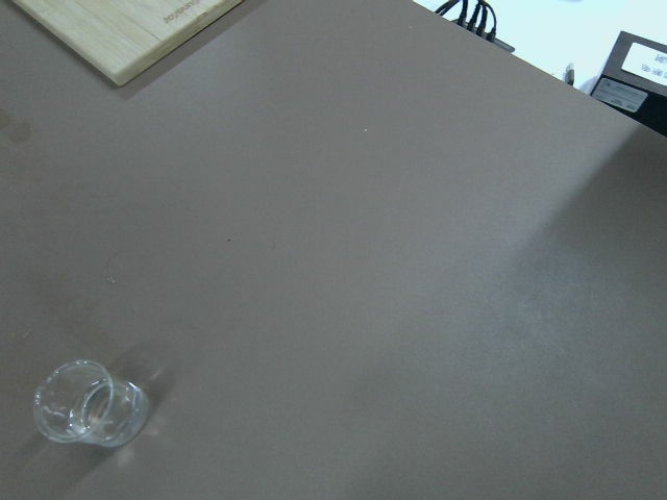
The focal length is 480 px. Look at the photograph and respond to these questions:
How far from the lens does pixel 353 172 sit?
441 mm

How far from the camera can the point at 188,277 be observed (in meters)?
0.40

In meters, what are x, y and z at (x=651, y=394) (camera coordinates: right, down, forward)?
(0.226, 0.104, 0.342)

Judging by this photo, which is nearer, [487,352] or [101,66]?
[487,352]

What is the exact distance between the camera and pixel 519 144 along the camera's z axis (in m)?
0.45

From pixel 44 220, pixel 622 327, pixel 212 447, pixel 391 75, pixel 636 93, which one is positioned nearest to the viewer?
pixel 212 447

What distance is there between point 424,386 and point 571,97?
322 mm

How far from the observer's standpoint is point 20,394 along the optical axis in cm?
36.2

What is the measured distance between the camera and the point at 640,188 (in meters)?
0.42

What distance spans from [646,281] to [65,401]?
453mm

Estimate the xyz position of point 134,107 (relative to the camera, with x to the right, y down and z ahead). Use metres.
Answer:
(-0.203, -0.143, 0.490)

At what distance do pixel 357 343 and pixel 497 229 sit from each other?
15.4cm

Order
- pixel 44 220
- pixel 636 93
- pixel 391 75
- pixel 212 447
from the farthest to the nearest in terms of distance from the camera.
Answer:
pixel 636 93 > pixel 391 75 > pixel 44 220 > pixel 212 447

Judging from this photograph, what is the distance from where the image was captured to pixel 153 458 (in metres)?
0.34

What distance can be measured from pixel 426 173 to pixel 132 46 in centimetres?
33.8

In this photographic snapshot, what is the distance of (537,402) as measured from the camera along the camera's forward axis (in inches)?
13.48

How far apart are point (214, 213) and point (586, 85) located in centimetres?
49.7

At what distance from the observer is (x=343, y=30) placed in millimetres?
528

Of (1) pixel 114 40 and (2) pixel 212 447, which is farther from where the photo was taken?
(1) pixel 114 40

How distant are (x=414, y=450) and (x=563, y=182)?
0.26 m

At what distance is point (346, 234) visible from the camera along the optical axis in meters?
0.41

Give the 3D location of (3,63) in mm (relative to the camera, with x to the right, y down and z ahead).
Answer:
(-367, -205, 530)

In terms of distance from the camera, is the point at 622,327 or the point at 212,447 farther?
the point at 622,327
